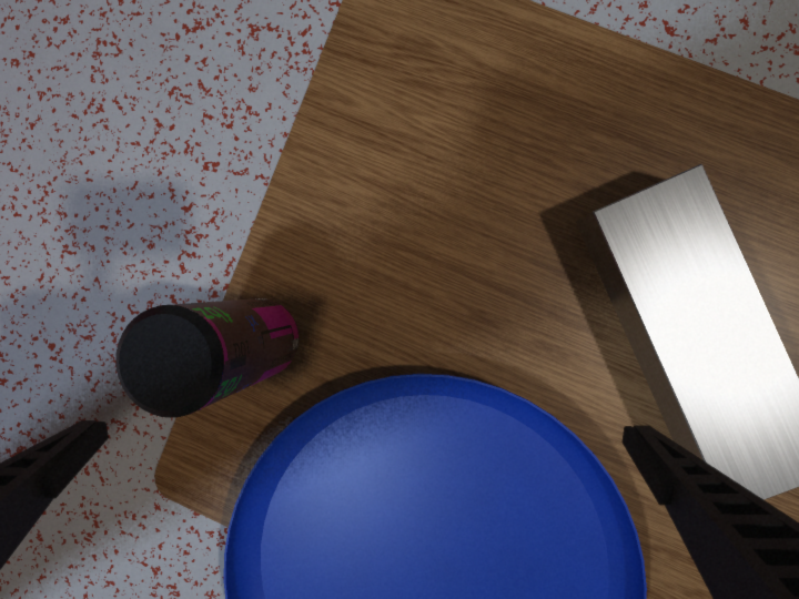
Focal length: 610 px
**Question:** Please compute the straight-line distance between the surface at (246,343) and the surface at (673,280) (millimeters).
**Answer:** around 230 millimeters

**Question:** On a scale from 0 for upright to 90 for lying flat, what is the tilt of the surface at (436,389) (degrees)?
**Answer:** around 58°

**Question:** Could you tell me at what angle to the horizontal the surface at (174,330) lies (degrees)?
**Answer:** around 0°

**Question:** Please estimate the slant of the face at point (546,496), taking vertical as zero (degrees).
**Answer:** around 90°

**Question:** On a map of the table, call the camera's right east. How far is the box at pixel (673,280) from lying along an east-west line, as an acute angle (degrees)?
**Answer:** around 66°

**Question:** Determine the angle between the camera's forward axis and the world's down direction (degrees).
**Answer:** around 7°

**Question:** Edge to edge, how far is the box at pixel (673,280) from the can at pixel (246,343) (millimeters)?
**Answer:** around 194 millimeters

